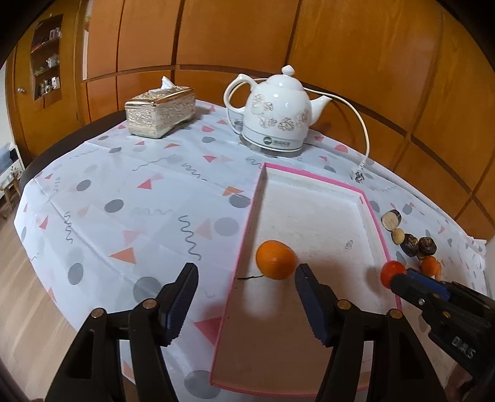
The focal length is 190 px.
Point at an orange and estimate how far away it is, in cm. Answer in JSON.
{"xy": [275, 260], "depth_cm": 16.7}
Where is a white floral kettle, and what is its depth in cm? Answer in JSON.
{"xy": [276, 122], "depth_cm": 33.6}
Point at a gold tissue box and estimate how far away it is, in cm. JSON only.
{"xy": [161, 114], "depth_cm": 35.5}
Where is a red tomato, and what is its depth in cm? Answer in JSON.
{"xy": [392, 274], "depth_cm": 12.8}
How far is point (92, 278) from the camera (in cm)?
14.6
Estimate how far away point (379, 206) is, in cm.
31.6
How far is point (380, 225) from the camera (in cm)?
28.2
